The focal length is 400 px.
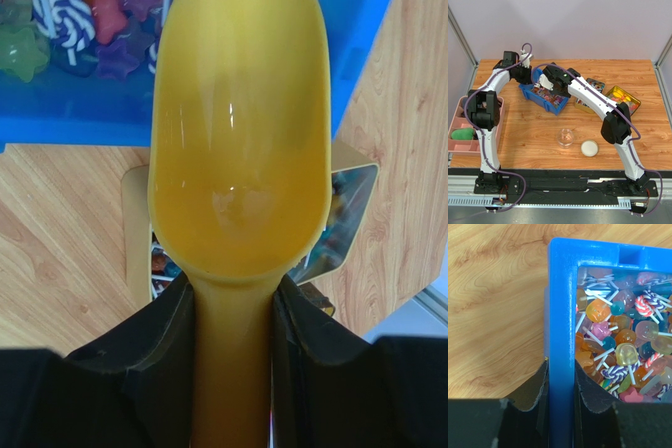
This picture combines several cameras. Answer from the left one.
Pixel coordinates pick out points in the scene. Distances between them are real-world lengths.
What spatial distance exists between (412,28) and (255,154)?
270mm

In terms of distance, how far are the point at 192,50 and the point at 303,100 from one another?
1.53 inches

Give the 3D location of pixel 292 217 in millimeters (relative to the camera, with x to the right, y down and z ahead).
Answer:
(21, -2, 121)

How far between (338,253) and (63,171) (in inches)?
10.03

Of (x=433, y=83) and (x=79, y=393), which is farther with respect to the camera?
(x=433, y=83)

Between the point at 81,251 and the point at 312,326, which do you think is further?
the point at 81,251

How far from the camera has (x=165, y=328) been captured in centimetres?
8.5

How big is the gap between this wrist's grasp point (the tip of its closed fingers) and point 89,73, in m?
0.116

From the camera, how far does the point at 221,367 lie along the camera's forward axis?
11.0 cm

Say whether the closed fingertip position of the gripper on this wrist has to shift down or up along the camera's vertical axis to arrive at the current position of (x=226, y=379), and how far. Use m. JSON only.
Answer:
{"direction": "down", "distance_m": 0.026}

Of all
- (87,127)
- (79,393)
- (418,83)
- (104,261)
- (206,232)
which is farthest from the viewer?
(418,83)

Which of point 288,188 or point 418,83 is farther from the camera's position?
point 418,83

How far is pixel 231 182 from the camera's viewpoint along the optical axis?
0.128 metres

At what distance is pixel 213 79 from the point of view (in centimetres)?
12.8

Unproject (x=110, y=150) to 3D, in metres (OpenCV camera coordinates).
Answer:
(-0.069, -0.044, 0.245)

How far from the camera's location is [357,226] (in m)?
0.361

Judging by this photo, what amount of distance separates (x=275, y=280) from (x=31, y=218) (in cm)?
18.5

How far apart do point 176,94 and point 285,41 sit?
0.125ft

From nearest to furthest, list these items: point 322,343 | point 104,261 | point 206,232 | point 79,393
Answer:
point 79,393 → point 322,343 → point 206,232 → point 104,261

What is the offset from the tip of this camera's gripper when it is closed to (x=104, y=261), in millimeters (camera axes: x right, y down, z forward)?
(-88, 10, 141)

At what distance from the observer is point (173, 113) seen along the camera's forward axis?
0.126 m

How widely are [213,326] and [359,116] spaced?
0.286 metres

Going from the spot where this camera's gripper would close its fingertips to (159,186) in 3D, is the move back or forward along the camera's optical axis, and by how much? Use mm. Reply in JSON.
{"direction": "back", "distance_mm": 27}

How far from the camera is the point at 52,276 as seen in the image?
0.275m

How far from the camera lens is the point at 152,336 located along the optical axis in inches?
3.16

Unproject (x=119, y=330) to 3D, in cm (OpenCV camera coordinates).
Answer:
(-2.2, 2.2, 8.3)

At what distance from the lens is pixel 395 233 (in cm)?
50.1
